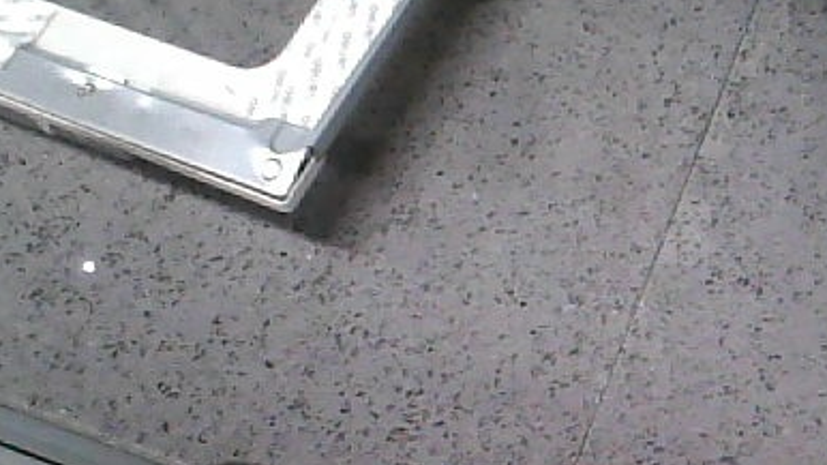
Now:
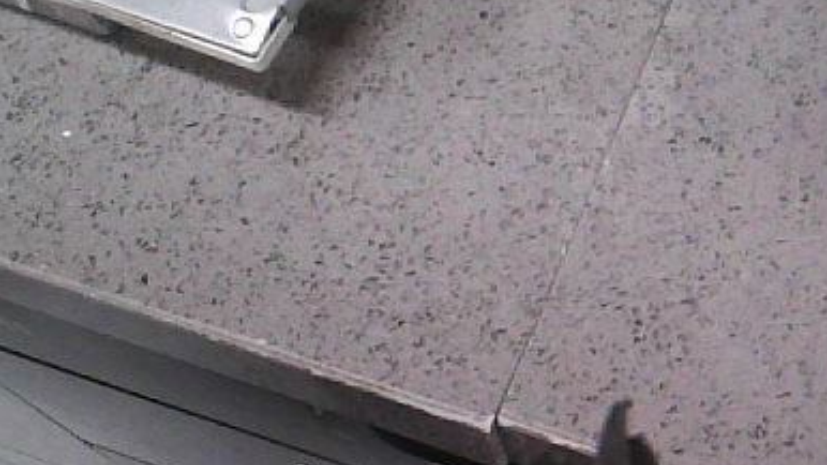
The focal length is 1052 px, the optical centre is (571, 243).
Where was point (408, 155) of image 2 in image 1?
[437, 294]
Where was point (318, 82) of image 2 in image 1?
[345, 213]
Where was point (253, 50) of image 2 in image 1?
[282, 192]
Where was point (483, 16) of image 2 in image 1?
[514, 143]
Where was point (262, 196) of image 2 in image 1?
[287, 337]
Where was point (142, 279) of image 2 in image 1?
[163, 427]
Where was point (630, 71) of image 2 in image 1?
[666, 205]
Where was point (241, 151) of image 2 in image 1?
[265, 287]
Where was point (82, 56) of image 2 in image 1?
[104, 183]
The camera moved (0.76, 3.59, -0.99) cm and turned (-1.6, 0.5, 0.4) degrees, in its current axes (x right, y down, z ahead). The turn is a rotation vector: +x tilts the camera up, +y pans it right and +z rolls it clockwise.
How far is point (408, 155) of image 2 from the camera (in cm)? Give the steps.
Same point in image 1: (437, 294)
Lens distortion: small
With the camera's turn undone = (437, 294) rotated by (1.6, -0.5, -0.4) degrees = (428, 266)
Disparity in y = 266 - 155 = 111 px
Pixels from centre = 266 - 243 = 23 px
Depth = (focal length * move down - pixels from centre * move ahead) / disparity = (1052 * 3.59 - 23 * (-0.99)) / 111 = (3776.68 - (-22.77)) / 111 = 3799.45 / 111 = 34.2 cm
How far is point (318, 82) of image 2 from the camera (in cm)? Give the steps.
Same point in image 1: (345, 213)
Lens distortion: small
With the camera's turn undone = (345, 213) rotated by (1.6, -0.5, -0.4) degrees = (335, 185)
Disparity in y = 185 - 82 = 103 px
Pixels from centre = 185 - 243 = -58 px
Depth = (focal length * move down - pixels from centre * move ahead) / disparity = (1052 * 3.59 - (-58) * (-0.99)) / 103 = (3776.68 - 57.42) / 103 = 3719.26 / 103 = 36.1 cm
